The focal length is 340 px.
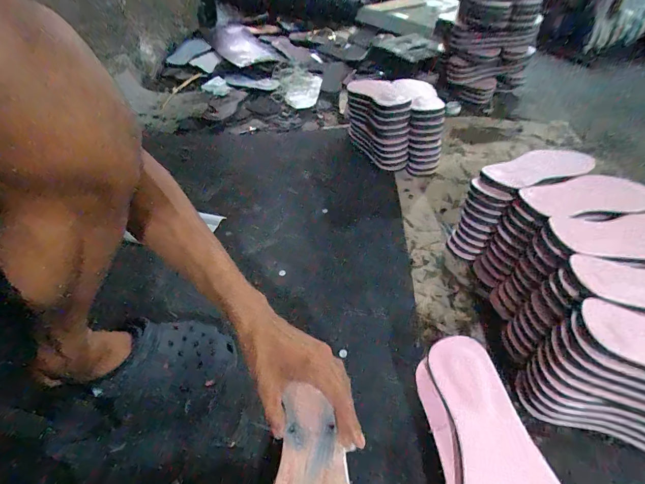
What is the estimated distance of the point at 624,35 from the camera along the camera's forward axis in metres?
1.137

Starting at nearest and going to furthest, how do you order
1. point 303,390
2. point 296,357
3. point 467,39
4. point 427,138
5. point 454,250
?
point 296,357 < point 303,390 < point 454,250 < point 427,138 < point 467,39

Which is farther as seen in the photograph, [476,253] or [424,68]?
[424,68]

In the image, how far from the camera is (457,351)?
1.325 feet

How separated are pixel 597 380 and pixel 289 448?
1.135 ft

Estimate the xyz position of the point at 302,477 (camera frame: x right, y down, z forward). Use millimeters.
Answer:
(-21, 246, 356)

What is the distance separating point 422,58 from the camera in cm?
123.2

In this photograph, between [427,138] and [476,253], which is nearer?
[476,253]

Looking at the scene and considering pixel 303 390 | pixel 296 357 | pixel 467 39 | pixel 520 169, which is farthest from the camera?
pixel 467 39

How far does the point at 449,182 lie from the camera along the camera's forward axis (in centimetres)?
79.6

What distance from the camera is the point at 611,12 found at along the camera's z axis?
3.415 feet

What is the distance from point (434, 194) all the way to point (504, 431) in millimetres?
531

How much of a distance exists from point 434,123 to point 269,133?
1.921 feet

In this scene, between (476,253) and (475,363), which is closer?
(475,363)

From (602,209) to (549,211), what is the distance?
9.9cm

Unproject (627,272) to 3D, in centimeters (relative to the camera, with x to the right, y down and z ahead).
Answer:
(38.4, 3.9, 42.8)

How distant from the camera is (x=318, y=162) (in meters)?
0.997

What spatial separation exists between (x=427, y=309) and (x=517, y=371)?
15.5 centimetres

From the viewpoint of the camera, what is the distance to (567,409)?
41.1 centimetres

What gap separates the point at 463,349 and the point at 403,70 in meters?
1.296

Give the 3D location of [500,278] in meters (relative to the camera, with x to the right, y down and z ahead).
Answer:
(0.296, 0.061, 0.567)

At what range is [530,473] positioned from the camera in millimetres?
333

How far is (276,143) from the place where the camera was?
1107 millimetres
